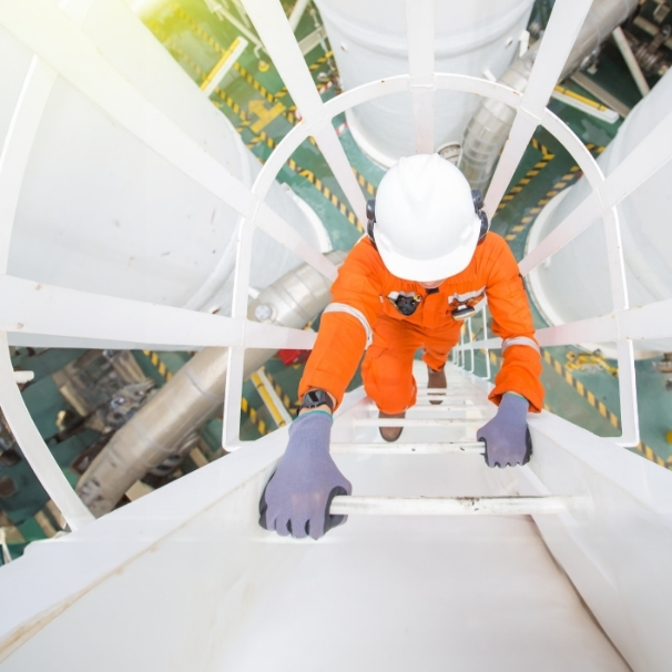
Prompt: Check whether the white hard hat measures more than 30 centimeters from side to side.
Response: no

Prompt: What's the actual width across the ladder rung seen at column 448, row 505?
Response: Maybe 2.3 centimeters.

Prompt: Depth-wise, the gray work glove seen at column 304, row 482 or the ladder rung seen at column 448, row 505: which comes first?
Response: That would be the ladder rung.

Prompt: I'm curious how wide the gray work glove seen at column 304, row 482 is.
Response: 13.4 centimeters or so.

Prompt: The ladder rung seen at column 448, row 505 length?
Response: close to 33.8 centimeters

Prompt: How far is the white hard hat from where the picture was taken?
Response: 125.9 centimeters from the camera.

